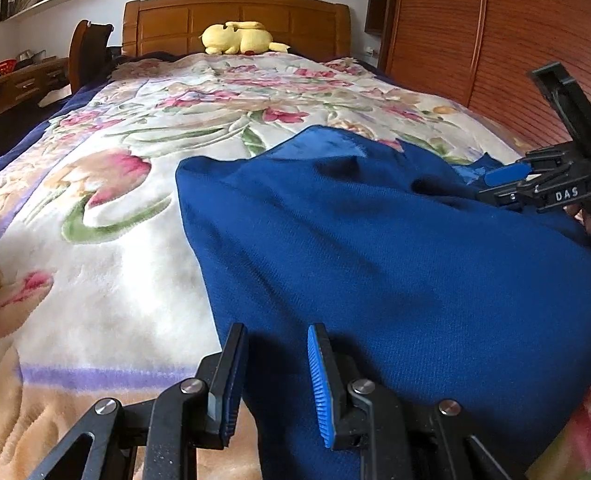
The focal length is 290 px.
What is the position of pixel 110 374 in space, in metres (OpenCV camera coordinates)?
(-0.090, 0.065, 0.108)

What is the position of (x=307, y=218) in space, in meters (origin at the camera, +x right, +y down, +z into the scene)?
(0.007, -0.013, 0.176)

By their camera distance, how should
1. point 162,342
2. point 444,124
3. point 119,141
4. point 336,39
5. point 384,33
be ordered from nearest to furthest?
point 162,342
point 119,141
point 444,124
point 384,33
point 336,39

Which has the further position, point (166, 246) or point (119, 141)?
point (119, 141)

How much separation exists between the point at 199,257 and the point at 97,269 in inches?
3.18

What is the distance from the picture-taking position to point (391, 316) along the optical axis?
0.420 feet

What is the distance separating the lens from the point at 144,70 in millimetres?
1062

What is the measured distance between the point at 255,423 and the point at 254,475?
0.077 feet

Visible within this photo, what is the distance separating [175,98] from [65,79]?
1.20m

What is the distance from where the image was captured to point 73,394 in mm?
92

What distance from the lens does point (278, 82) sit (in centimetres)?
88.8

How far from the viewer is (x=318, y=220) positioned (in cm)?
17.4

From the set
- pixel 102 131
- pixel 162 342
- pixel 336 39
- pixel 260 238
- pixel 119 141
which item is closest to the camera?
pixel 162 342

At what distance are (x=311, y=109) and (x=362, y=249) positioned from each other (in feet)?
1.60

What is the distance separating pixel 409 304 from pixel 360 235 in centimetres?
5.0

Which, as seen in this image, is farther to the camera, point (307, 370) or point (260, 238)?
point (260, 238)

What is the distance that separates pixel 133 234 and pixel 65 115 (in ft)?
2.30

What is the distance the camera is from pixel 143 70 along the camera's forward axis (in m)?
1.07

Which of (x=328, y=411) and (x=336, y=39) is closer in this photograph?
(x=328, y=411)

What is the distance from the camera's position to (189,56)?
1187 millimetres

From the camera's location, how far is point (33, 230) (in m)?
0.19

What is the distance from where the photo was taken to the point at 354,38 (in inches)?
64.62

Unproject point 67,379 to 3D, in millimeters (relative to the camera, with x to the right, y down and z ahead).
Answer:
(-114, 68, 98)
